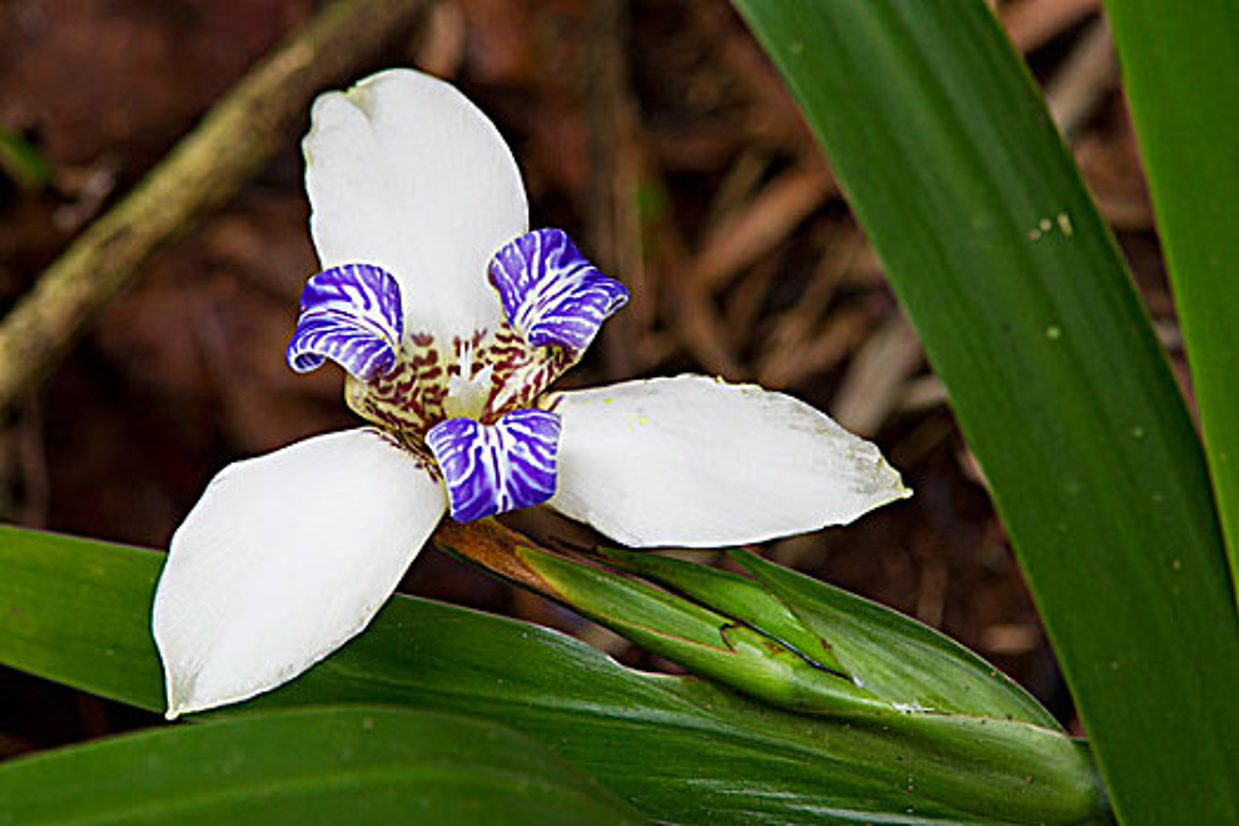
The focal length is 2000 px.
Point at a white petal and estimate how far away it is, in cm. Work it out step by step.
Pixel: (711, 466)
Endpoints: (560, 451), (909, 494)
Size in pixels = √((909 − 560)² + (494 − 451)²) = 352 px
Physical size ≈ 3.5 cm
Distance from the camera = focal length × physical size ÷ size in pixels = 2000 × 3.5 ÷ 352 = 19.9 cm
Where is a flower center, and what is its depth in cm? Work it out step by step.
Pixel: (466, 369)
Endpoints: (289, 362), (569, 366)
Size in pixels = √((569 − 289)² + (366 − 362)²) = 280 px
Physical size ≈ 3.0 cm
Distance from the camera = focal length × physical size ÷ size in pixels = 2000 × 3.0 ÷ 280 = 21.4 cm
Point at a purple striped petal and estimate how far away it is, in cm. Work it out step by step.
Pixel: (553, 291)
Endpoints: (499, 251), (600, 324)
Size in pixels = √((600 − 499)² + (324 − 251)²) = 125 px
Physical size ≈ 1.3 cm
Distance from the camera = focal length × physical size ÷ size in pixels = 2000 × 1.3 ÷ 125 = 20.8 cm
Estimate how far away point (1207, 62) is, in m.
0.215
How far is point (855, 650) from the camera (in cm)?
20.5
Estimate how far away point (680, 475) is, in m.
0.202
